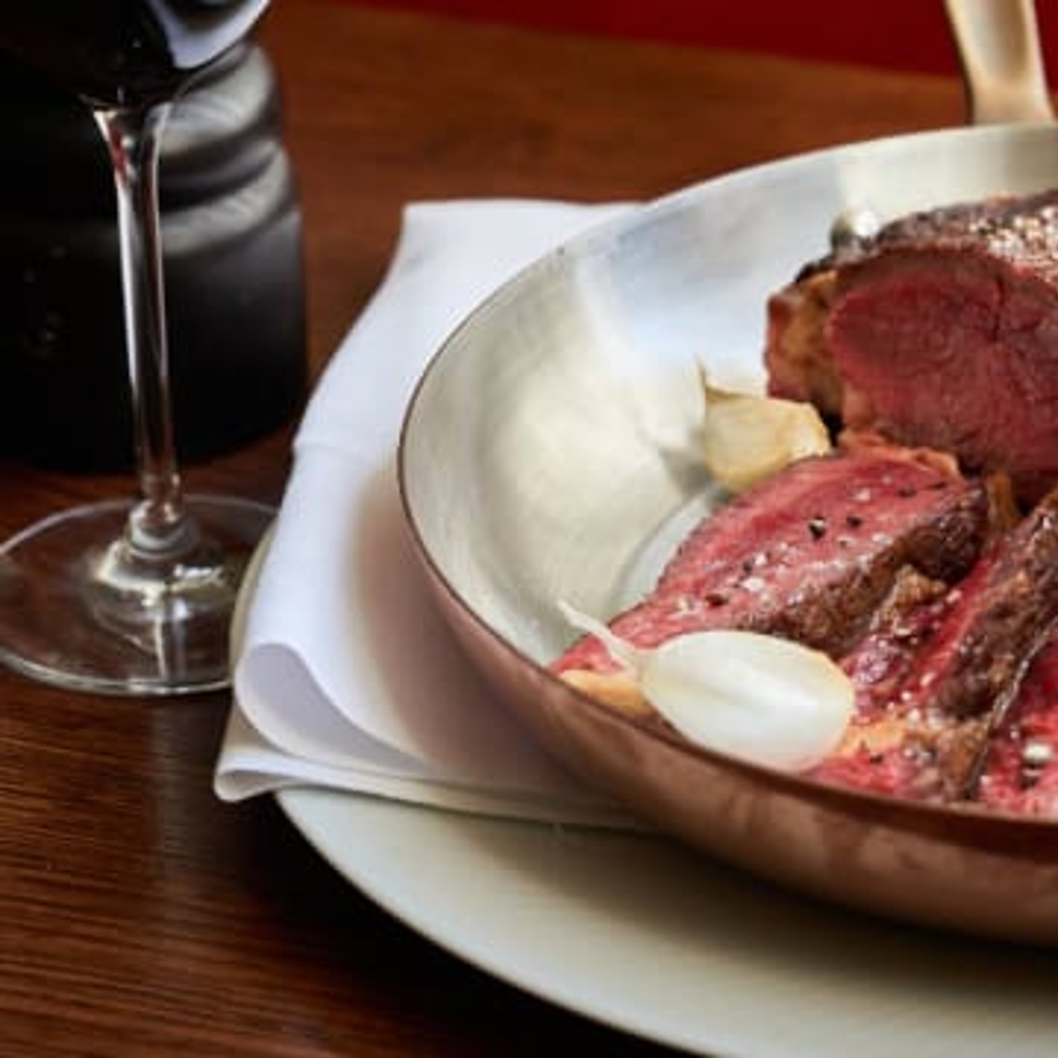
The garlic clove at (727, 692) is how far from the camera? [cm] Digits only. 63.8
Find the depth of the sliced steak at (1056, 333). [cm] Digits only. 75.3
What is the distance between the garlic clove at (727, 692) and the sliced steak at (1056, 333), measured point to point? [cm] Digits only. 14.7
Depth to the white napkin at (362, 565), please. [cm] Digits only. 71.6
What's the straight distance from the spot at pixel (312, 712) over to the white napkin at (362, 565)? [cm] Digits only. 5.5
